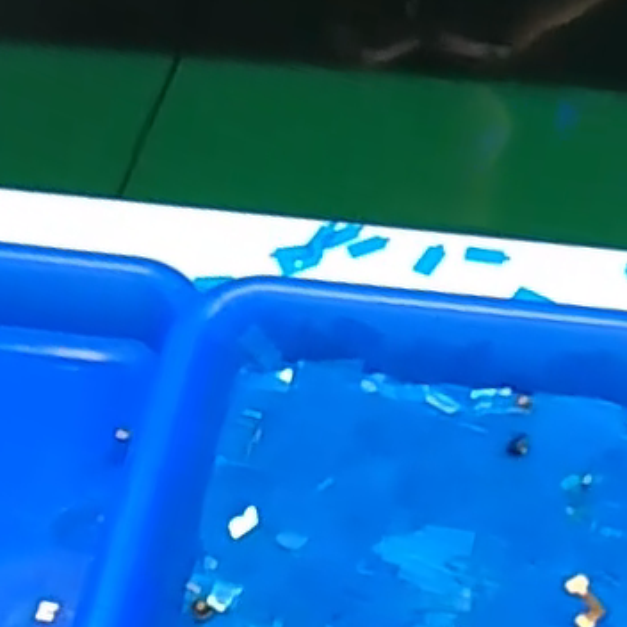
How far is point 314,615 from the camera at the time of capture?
29.8 centimetres

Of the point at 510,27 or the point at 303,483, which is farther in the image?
the point at 510,27

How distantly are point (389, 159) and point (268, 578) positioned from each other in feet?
1.659

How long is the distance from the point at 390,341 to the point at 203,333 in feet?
0.201

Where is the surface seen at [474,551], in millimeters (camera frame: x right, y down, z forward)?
(48, 71, 308)

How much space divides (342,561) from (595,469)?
0.283ft

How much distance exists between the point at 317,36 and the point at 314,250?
763 millimetres

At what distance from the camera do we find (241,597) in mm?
302

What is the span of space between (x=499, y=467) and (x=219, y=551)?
0.299 feet

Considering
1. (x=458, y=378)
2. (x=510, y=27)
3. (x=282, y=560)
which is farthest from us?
(x=510, y=27)

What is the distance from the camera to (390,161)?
0.770 metres

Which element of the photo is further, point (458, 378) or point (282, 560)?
point (458, 378)

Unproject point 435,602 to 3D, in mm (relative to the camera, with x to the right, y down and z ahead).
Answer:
(35, 84, 298)

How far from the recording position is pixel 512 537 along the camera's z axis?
311 mm

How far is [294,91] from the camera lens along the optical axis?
80.3 centimetres

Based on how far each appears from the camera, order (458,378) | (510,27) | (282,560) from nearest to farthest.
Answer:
(282,560) < (458,378) < (510,27)

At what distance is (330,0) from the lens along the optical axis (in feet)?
3.569

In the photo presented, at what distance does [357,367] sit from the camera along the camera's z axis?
0.353 m

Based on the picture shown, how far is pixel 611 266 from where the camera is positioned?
391 millimetres

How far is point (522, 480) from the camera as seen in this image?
1.065ft

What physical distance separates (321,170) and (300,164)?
0.051ft

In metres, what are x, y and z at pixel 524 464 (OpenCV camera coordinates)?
(0.067, 0.048, 0.329)
